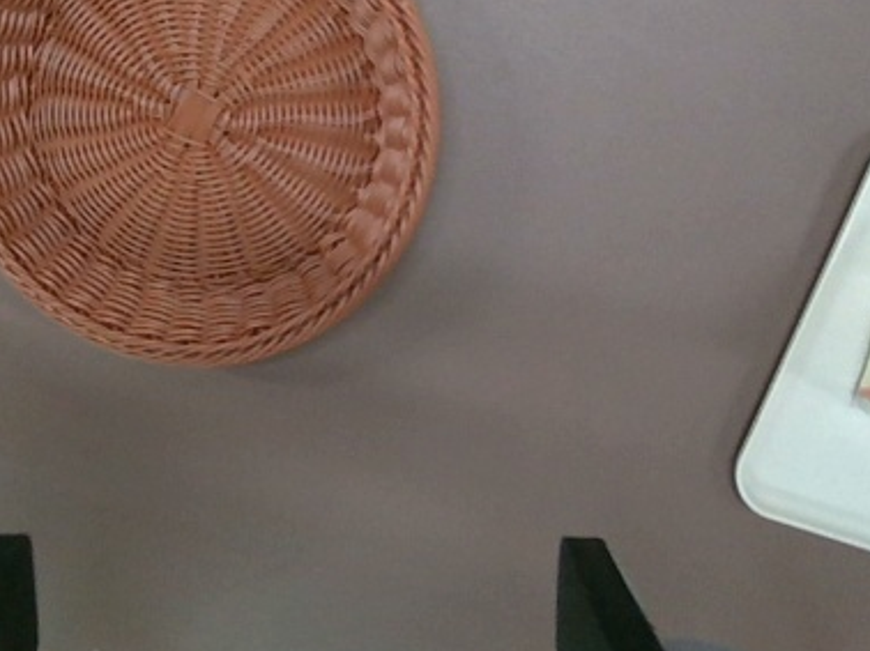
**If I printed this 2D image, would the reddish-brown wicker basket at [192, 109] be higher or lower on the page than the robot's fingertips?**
higher

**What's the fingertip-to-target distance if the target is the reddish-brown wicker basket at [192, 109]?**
~43.1 cm

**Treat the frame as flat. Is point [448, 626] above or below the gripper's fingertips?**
below

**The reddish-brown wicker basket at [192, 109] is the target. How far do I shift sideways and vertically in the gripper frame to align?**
9.6 cm left, 8.2 cm up

